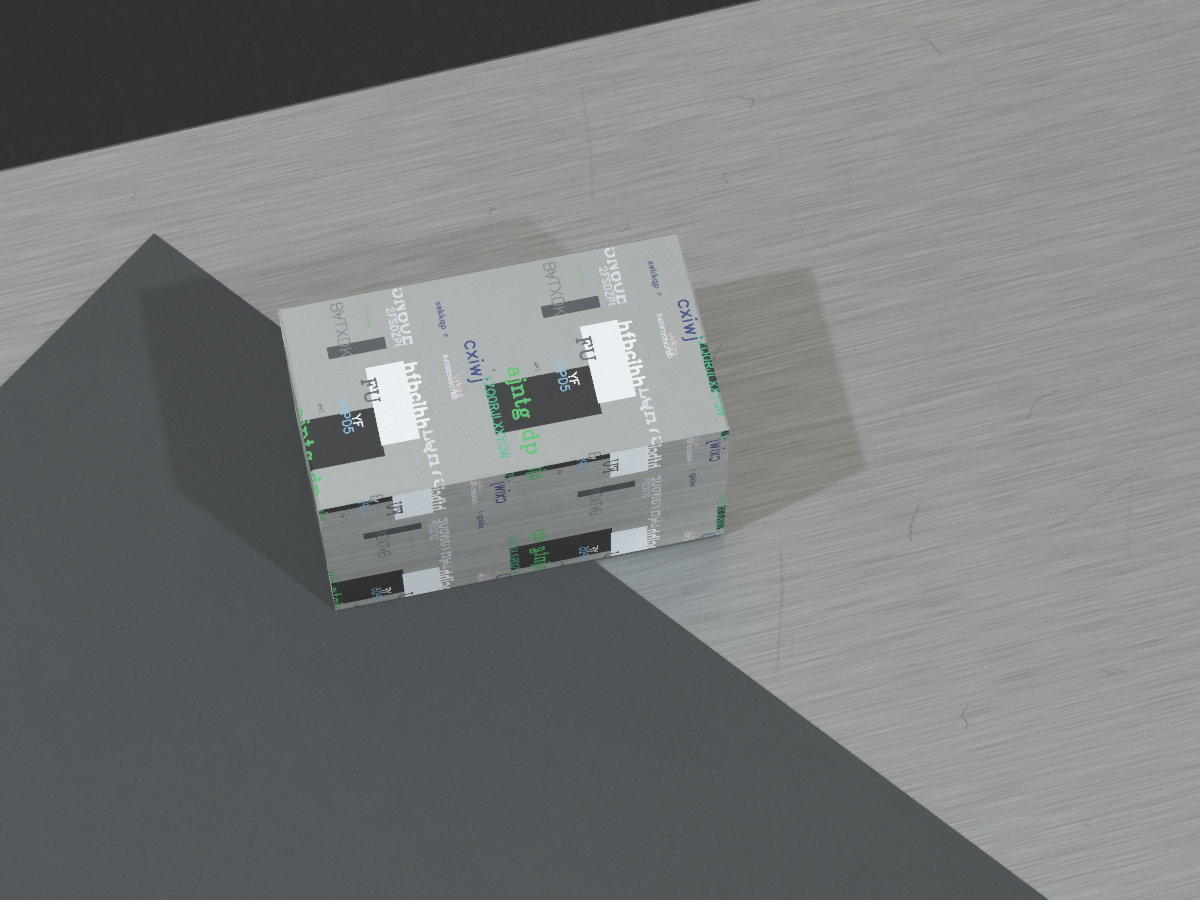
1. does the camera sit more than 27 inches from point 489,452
Yes
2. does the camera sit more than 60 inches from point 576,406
No
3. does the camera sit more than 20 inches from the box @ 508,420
Yes
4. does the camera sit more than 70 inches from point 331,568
No
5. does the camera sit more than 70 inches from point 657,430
No
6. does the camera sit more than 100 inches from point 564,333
No
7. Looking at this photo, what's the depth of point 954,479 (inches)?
Approximately 46.6 inches
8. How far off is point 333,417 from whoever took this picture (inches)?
Approximately 43.7 inches
